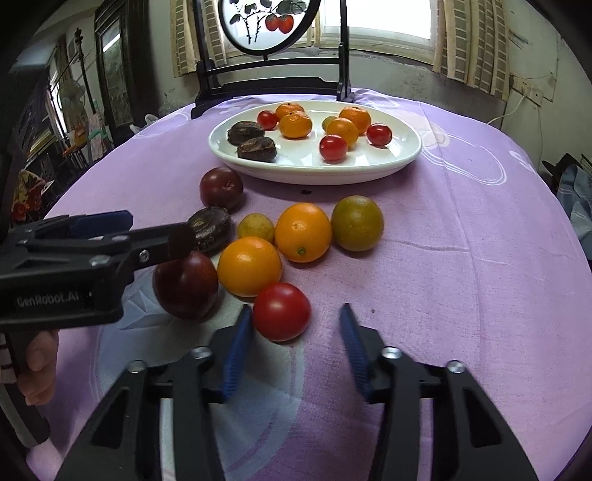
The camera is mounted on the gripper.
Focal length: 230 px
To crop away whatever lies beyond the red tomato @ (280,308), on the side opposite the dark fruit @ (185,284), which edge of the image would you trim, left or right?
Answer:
Right
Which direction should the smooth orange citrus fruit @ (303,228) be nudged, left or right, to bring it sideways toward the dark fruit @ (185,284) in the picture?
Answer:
Left
